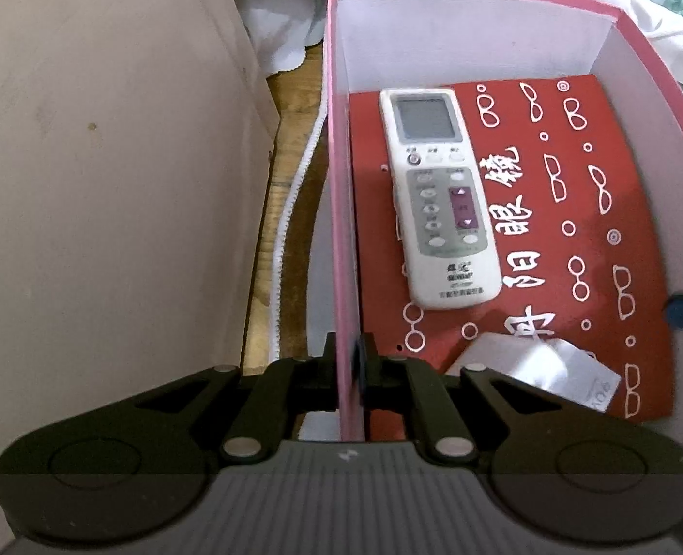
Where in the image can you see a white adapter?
[535,371]

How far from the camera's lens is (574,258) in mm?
180

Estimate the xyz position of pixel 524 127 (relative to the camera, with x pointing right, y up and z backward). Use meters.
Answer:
(0.122, 0.098, -0.202)

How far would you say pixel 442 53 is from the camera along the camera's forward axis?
19.4 centimetres

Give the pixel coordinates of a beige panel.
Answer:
(98,202)

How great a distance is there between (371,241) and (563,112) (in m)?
0.167

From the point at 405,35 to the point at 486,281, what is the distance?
15.5 centimetres

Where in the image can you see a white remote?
(438, 197)

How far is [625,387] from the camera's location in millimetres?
156

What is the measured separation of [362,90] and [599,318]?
0.212 metres

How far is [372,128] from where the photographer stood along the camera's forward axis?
21.2cm

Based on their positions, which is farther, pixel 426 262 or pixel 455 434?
pixel 426 262

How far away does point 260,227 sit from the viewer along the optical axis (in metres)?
0.245

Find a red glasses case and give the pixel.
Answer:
(583,231)

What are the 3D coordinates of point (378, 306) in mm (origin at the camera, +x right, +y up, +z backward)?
(19, -15, -190)

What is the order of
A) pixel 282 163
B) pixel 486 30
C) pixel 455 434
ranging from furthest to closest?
1. pixel 282 163
2. pixel 486 30
3. pixel 455 434

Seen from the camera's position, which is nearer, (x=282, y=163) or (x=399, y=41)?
(x=399, y=41)

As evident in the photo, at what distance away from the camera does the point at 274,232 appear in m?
0.244

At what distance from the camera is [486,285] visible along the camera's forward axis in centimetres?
17.6

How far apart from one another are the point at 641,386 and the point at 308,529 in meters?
0.218

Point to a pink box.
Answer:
(336, 202)

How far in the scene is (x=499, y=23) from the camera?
170mm
